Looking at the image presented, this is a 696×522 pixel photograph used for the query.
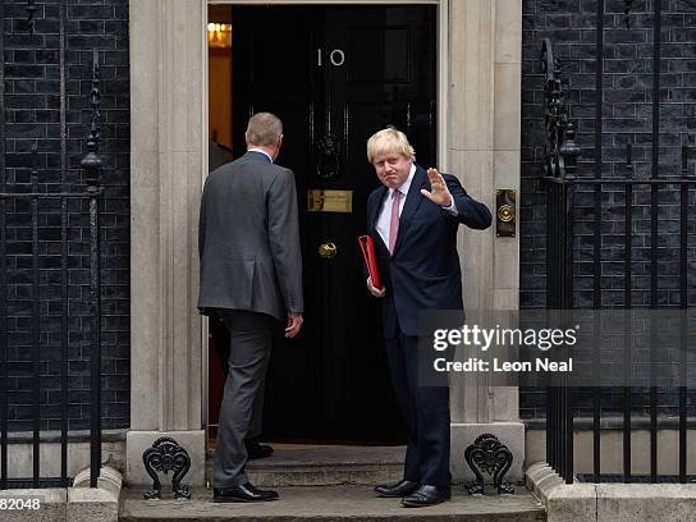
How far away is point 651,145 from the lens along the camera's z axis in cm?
894

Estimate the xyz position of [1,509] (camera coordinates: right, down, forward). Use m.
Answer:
(-1.62, 1.16, 8.01)

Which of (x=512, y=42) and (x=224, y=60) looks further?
(x=224, y=60)

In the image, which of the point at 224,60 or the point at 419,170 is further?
the point at 224,60

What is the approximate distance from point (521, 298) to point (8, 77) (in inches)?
113

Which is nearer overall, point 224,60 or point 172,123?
point 172,123

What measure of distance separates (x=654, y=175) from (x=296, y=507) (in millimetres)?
2340

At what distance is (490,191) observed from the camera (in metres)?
8.81

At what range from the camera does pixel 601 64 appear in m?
8.48

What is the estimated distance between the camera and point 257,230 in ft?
27.2

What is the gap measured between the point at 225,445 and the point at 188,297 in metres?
0.89

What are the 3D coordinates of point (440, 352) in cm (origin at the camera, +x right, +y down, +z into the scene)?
(45, 45, 836)

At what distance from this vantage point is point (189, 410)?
29.0ft

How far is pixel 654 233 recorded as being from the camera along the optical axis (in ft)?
26.6

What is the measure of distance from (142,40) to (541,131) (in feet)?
6.94

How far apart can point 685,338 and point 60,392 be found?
10.4ft

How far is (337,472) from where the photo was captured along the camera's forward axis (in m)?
8.91

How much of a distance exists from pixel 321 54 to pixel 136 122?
4.19ft

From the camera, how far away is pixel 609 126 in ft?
29.3

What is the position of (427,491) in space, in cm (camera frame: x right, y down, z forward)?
(38, 111, 825)

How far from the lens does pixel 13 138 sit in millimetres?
8758
